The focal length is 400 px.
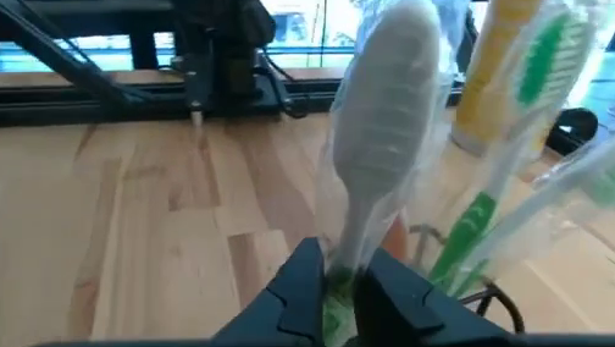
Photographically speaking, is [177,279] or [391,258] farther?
[177,279]

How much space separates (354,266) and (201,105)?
407 mm

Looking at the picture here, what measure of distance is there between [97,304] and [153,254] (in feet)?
0.167

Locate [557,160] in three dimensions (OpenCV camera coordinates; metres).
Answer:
(0.292, -0.015, 0.461)

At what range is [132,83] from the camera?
1.746 feet

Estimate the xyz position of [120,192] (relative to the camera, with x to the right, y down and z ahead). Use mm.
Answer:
(-164, 17, 341)

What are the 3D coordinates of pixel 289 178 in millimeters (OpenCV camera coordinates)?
(-17, 5, 381)

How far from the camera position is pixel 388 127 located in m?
0.076

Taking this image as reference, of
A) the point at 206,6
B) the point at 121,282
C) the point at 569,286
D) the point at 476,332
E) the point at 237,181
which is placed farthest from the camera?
the point at 206,6

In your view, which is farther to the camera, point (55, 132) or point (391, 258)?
point (55, 132)

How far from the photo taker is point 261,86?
1.678 feet

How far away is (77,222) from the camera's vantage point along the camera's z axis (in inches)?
11.94

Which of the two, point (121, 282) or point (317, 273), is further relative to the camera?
point (121, 282)

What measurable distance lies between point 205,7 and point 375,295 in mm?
415

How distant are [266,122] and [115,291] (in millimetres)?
278

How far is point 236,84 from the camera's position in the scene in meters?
0.478

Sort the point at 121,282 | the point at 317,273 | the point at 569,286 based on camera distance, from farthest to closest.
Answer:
the point at 569,286, the point at 121,282, the point at 317,273

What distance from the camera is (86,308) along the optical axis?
238mm

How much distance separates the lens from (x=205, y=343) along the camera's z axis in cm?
3.4

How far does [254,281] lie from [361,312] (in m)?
0.197

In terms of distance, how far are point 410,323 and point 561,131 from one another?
0.530 meters

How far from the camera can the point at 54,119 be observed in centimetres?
42.9

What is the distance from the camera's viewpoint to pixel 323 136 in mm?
462
